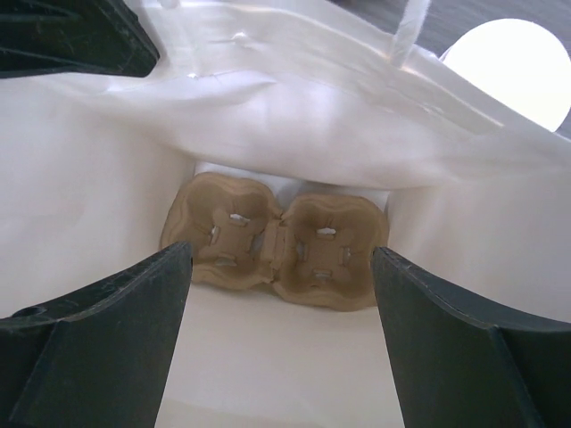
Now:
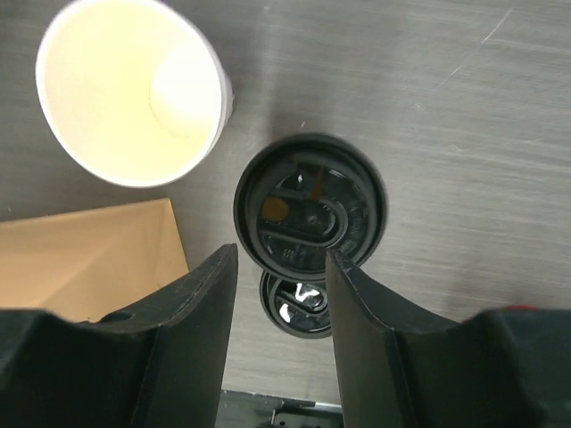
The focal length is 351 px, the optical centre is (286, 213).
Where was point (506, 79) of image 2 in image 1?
out of view
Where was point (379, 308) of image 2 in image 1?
on the gripper
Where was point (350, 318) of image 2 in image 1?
on the gripper
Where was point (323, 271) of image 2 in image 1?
moved
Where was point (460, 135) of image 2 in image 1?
out of view
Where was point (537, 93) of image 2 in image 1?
out of view
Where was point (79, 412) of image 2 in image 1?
on the gripper
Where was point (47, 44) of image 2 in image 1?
[469, 36]
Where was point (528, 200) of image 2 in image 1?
out of view
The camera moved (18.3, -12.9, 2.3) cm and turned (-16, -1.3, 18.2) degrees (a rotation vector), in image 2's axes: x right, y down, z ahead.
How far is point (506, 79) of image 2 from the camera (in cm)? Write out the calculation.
Same point in image 1: out of view, so can't triangulate
Depth by eye ≈ 27.8 cm
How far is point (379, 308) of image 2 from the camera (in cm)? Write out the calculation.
Same point in image 1: it moves with the camera, so can't triangulate
Depth by eye ≈ 8.1 cm
